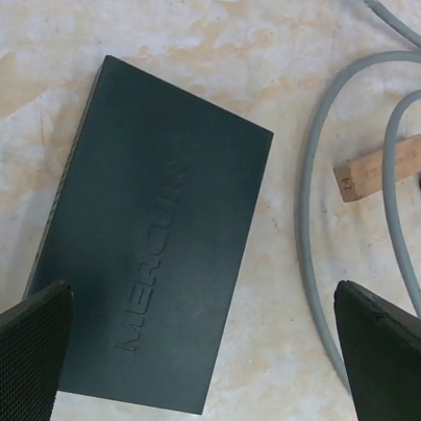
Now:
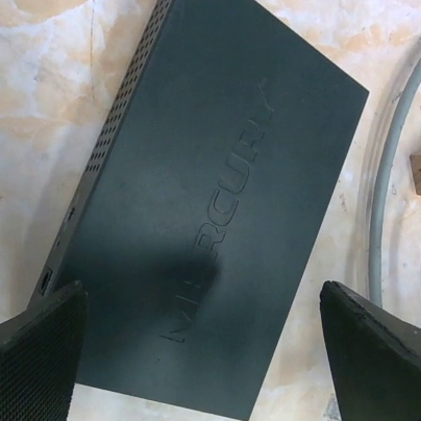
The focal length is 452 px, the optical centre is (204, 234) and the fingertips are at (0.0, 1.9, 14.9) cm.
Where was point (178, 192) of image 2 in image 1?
[116, 232]
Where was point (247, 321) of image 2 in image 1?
[190, 331]
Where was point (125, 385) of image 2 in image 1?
[91, 388]
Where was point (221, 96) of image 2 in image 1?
[142, 155]
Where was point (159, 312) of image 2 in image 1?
[112, 327]
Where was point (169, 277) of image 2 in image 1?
[117, 300]
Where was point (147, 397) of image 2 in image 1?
[111, 398]
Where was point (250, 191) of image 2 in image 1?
[177, 224]
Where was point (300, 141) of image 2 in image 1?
[216, 180]
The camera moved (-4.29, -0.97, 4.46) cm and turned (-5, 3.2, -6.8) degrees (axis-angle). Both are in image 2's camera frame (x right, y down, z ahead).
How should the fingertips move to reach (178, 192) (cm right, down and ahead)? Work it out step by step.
In image 1: (116, 232)
Lens distortion: small
Corrected for the turn = (116, 232) rotated by (5, -3.2, 6.8) degrees = (92, 180)
Parallax in x = 92 − 178 = -86 px
Pixels from centre = 92 − 204 = -112 px
Depth = (focal length × move right − pixels from centre × move ahead) ÷ parallax = (452 × (-4.29) − (-112) × 4.46) ÷ (-86) = (-1939.08 − (-499.52)) ÷ (-86) = -1439.56 ÷ (-86) = 16.7 cm
Right of the camera = (x − centre x) × depth ÷ focal length = (178 − 204) × 16.7 ÷ 452 = -1.0 cm
Down from the camera = (y − centre y) × depth ÷ focal length = (192 − 234) × 16.7 ÷ 452 = -1.6 cm
From the fingertips = (right, down, depth) − fingertips = (-1.0, -1.6, 16.7) − (0.0, 1.9, 14.9) = (-1.0, -3.5, 1.8) cm
Between the fingers? no
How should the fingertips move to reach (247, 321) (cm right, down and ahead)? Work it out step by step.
In image 1: (190, 331)
Lens distortion: small
Corrected for the turn = (190, 331) rotated by (5, -3.2, 6.8) degrees = (156, 287)
Parallax in x = 156 − 247 = -91 px
Pixels from centre = 156 − 204 = -48 px
Depth = (focal length × move right − pixels from centre × move ahead) ÷ parallax = (452 × (-4.29) − (-48) × 4.46) ÷ (-91) = (-1939.08 − (-214.08)) ÷ (-91) = -1725 ÷ (-91) = 19.0 cm
Right of the camera = (x − centre x) × depth ÷ focal length = (247 − 204) × 19.0 ÷ 452 = 1.8 cm
Down from the camera = (y − centre y) × depth ÷ focal length = (321 − 234) × 19.0 ÷ 452 = 3.7 cm
From the fingertips = (right, down, depth) − fingertips = (1.8, 3.7, 19.0) − (0.0, 1.9, 14.9) = (1.8, 1.8, 4.1) cm
Between the fingers? no
